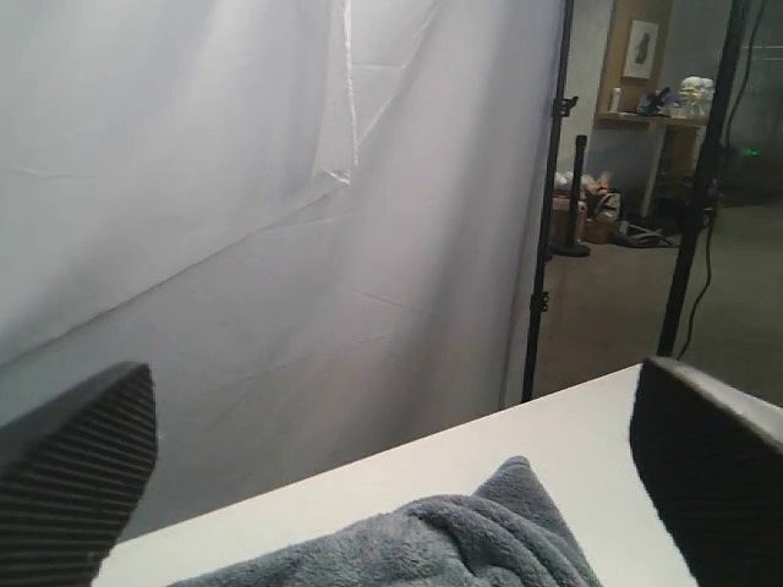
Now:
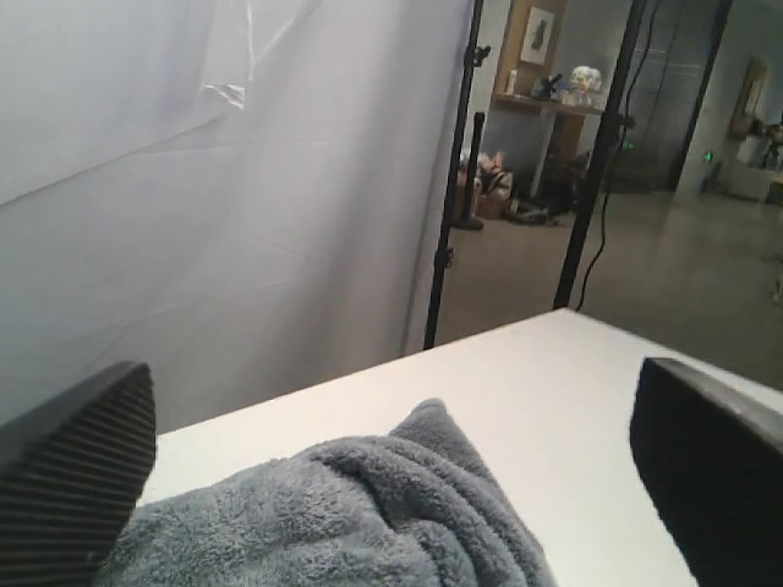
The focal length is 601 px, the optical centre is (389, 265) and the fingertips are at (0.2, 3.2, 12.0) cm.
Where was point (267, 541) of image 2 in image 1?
[376, 578]
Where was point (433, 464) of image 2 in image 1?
[508, 520]
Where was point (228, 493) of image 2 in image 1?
[347, 540]
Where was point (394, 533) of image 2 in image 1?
[472, 576]
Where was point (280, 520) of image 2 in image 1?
[385, 562]
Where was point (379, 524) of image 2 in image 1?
[461, 568]
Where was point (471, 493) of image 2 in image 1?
[538, 546]
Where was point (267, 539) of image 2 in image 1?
[376, 576]
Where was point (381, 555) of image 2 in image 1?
out of view
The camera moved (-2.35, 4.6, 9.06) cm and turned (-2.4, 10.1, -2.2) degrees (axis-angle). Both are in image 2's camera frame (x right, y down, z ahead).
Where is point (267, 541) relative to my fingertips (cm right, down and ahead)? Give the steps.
Match in image 1: (376, 578)
Lens distortion: small
Without the rotation = (376, 578) rotated by (2.4, -10.1, 2.2) degrees = (258, 550)
Parallax in x = 258 − 267 = -9 px, too small to triangulate
Depth ≈ 24.2 cm
Right of the camera ≈ -4.8 cm
Down from the camera ≈ 11.0 cm
From the fingertips = (right, down, depth) − fingertips = (-4.8, 11.0, 24.2) − (0.2, 3.2, 12.0) = (-5.0, 7.8, 12.2) cm
Is that point where the fingertips would close? no
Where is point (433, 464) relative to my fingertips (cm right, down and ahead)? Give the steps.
Match in image 1: (508, 520)
Lens distortion: small
Without the rotation = (508, 520) rotated by (2.4, -10.1, 2.2) degrees = (390, 489)
Parallax in x = 390 − 433 = -43 px
Pixels from centre = 390 − 389 = 1 px
Depth = (focal length × move right − pixels from centre × move ahead) ÷ parallax = (601 × (-2.35) − 1 × 9.06) ÷ (-43) = (-1412.35 − 9.06) ÷ (-43) = -1421.41 ÷ (-43) = 33.1 cm
Right of the camera = (x − centre x) × depth ÷ focal length = (433 − 389) × 33.1 ÷ 601 = 2.4 cm
Down from the camera = (y − centre y) × depth ÷ focal length = (464 − 265) × 33.1 ÷ 601 = 11.0 cm
From the fingertips = (right, down, depth) − fingertips = (2.4, 11.0, 33.1) − (0.2, 3.2, 12.0) = (2.2, 7.8, 21.1) cm
Is that point where the fingertips would close? no
